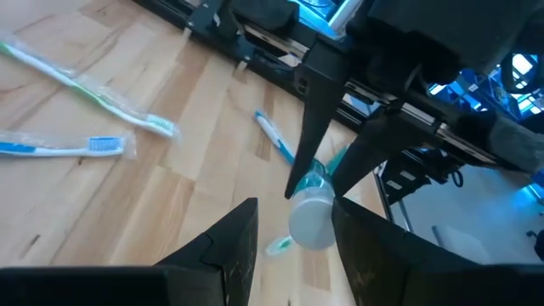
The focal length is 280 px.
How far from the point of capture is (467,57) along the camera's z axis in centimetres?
9.6

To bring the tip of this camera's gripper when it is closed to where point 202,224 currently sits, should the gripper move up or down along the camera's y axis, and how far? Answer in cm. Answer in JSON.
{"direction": "down", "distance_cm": 4.8}

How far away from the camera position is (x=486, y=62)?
0.09m

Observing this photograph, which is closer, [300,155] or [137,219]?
[300,155]

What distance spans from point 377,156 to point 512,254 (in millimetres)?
3932

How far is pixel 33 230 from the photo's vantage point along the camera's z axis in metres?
0.19

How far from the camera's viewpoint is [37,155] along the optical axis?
0.22m

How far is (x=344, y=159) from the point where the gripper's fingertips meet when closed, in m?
0.07

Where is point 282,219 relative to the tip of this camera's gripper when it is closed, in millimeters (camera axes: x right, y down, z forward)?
(1, 58, 220)

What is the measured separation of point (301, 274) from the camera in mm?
295

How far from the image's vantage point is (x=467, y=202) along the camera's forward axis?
315.9 cm

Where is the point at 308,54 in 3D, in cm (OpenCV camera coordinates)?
(1.9, -5.4, 14.8)

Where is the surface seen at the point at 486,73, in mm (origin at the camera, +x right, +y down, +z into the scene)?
(76, -29, 97)

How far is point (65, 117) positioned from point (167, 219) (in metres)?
0.14

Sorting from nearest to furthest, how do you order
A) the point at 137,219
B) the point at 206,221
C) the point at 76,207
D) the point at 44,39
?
1. the point at 76,207
2. the point at 137,219
3. the point at 206,221
4. the point at 44,39

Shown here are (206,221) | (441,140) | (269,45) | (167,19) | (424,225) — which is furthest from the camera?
(424,225)

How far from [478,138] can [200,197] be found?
9.37 inches

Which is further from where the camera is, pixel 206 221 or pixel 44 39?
pixel 44 39

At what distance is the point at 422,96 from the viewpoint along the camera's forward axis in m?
0.15

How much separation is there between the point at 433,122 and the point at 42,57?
356 mm

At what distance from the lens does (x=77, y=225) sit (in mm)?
208

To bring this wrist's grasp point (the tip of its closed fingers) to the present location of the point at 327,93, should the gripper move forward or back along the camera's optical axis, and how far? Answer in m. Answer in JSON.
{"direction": "forward", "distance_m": 0.039}

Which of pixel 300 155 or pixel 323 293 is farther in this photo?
pixel 323 293

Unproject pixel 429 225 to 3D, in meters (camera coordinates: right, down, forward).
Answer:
(1.337, 0.601, 2.342)

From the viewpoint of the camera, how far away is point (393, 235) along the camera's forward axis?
0.07 m

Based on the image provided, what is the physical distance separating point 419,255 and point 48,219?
24.3 cm

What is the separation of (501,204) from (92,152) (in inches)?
197.76
